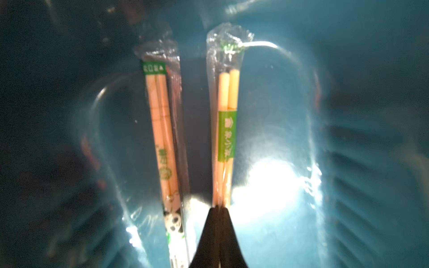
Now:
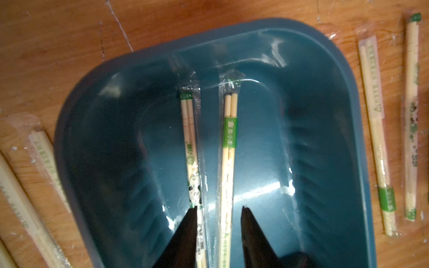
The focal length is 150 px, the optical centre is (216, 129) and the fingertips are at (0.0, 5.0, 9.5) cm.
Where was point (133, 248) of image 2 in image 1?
out of view
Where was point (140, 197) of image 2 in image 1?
[93, 225]
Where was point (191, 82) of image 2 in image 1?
[162, 43]
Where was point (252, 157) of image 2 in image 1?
[263, 168]
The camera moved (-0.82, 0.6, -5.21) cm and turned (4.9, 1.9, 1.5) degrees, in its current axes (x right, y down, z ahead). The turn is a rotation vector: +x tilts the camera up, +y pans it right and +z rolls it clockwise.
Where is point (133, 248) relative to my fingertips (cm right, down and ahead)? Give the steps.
Match in image 1: out of view, so can't triangulate
Estimated depth ≈ 10.7 cm
Right of the camera ≈ -5.9 cm
Down from the camera ≈ 8.0 cm
Offset = (right, down, depth) − fingertips = (-5.9, 8.0, 10.7) − (0.0, 5.0, 9.5) = (-5.9, 3.0, 1.2) cm
If I closed now, would that point be between the fingertips? no
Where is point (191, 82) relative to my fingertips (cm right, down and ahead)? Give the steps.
Match in image 1: (162, 43)
Lens distortion: small
With the camera's turn undone = (162, 43) rotated by (-4.9, -1.9, -1.5) degrees = (157, 60)
Disparity in x = 157 − 191 = -34 px
Pixels from centre = 157 − 216 = -59 px
Depth = (focal length × move right − pixels from centre × move ahead) ÷ disparity = (150 × (-0.82) − (-59) × (-5.21)) ÷ (-34) = (-123 − 307.39) ÷ (-34) = -430.39 ÷ (-34) = 12.7 cm
Right of the camera = (x − centre x) × depth ÷ focal length = (191 − 216) × 12.7 ÷ 150 = -2.1 cm
Down from the camera = (y − centre y) × depth ÷ focal length = (82 − 129) × 12.7 ÷ 150 = -4.0 cm
Offset = (right, down, depth) − fingertips = (-2.1, -4.0, 12.7) − (0.0, 5.0, 9.5) = (-2.1, -9.0, 3.2) cm
If I closed now, would that point be between the fingertips? no
